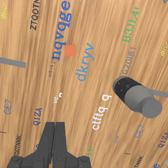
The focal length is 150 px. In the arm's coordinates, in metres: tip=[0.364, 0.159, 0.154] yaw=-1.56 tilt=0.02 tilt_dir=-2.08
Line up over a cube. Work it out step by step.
Cube: pixel (69, 50)
Where the gripper would land: (60, 78)
Gap right in the picture: about 0.020 m
Gap up in the picture: about 0.059 m
Picture right, in the arm's axes = (cos(yaw), sin(yaw)) = (cos(-1.56), sin(-1.56)) = (0.011, -1.000)
Picture up, in the arm's axes = (-sin(yaw), cos(yaw)) = (1.000, 0.011)
Move = gap right * picture right + gap up * picture up = 0.020 * (0.011, -1.000) + 0.059 * (1.000, 0.011) = (0.059, -0.019) m
New position = tip + move = (0.364, 0.159) + (0.059, -0.019) = (0.423, 0.140) m
Distance to move = sqrt(0.059^2 + (-0.019)^2) = 0.062 m
Already lined up (within 0.02 m)? 0.062 >= 0.02, so no
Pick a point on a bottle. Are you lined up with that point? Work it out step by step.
Bottle: pixel (137, 97)
Where the gripper would land: (60, 78)
Gap right in the picture: about 0.125 m
Gap up in the picture: about -0.007 m
Picture right, in the arm's axes = (cos(yaw), sin(yaw)) = (cos(-1.56), sin(-1.56)) = (0.011, -1.000)
Picture up, in the arm's axes = (-sin(yaw), cos(yaw)) = (1.000, 0.011)
Move = gap right * picture right + gap up * picture up = 0.125 * (0.011, -1.000) + (-0.007) * (1.000, 0.011) = (-0.006, -0.125) m
New position = tip + move = (0.364, 0.159) + (-0.006, -0.125) = (0.358, 0.034) m
Distance to move = sqrt((-0.006)^2 + (-0.125)^2) = 0.125 m
Lined up (within 0.02 m)? 0.125 >= 0.02, so no
